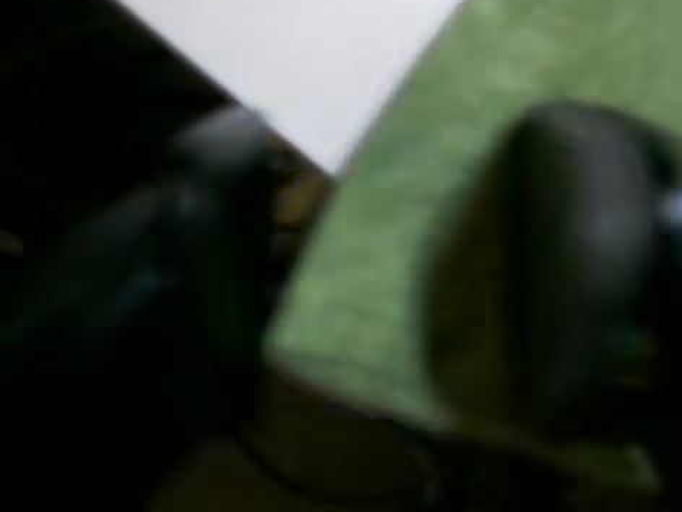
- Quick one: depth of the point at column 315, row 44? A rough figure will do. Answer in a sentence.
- It's roughly 11 cm from the lens.
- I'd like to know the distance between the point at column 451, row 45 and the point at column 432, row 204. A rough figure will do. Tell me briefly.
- Around 2 cm, point to point.
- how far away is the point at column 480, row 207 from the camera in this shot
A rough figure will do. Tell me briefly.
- Somewhere near 11 cm.
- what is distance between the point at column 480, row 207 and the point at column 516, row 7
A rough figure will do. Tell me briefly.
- Close to 3 cm.
